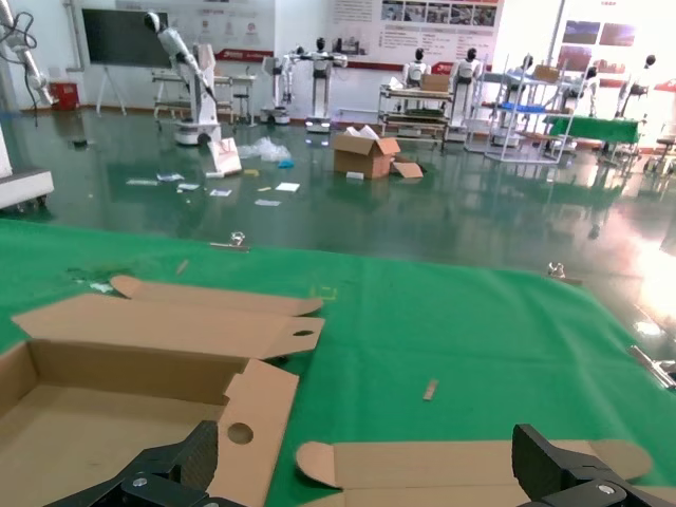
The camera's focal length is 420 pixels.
- straight-line distance point <184, 381> to point <25, 18> (cm): 660.5
- straight-line distance point <162, 304> to point <276, 39> (cm): 572.2
- straight-line distance point <114, 418> to point <137, 484> (cm): 32.9
- point <25, 18> behind point <162, 304> (depth) (cm): 444.2
